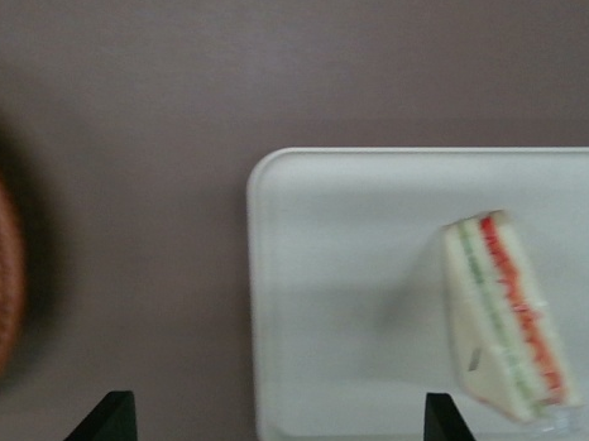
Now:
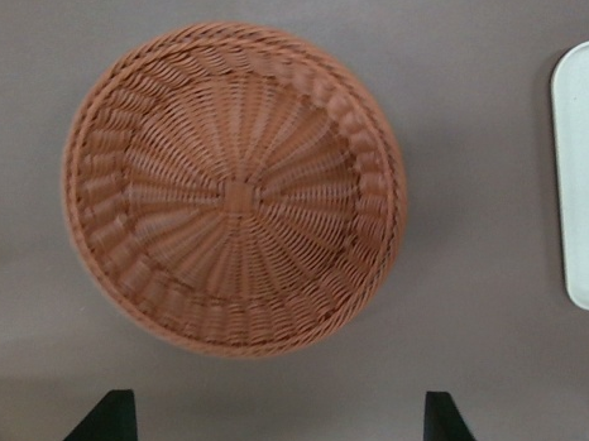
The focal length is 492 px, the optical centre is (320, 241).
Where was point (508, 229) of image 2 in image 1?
[197, 344]
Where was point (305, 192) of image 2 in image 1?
out of view
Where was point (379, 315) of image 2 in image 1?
[36, 411]
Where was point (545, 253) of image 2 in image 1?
[240, 381]
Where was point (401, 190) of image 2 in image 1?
[7, 276]
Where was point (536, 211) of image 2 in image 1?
[231, 330]
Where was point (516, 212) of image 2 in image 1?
[207, 327]
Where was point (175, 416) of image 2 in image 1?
out of view
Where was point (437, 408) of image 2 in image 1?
on the gripper
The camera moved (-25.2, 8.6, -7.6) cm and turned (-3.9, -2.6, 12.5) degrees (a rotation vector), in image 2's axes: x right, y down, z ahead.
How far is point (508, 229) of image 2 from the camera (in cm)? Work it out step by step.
Match in image 1: (197, 344)
Lens distortion: small
Corrected for the turn = (197, 344) rotated by (3.9, 2.6, -12.5) degrees = (243, 330)
Parallax in x = 243 - 508 = -265 px
Pixels from centre = 243 - 320 = -77 px
Depth = (focal length * move right - pixels from centre * move ahead) / parallax = (492 * (-25.2) - (-77) * (-7.6)) / (-265) = (-12398.4 - 585.2) / (-265) = -12983.6 / (-265) = 49.0 cm
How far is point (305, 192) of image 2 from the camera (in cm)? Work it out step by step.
Match in image 1: out of view, so can't triangulate
Depth by eye ≈ 45.7 cm
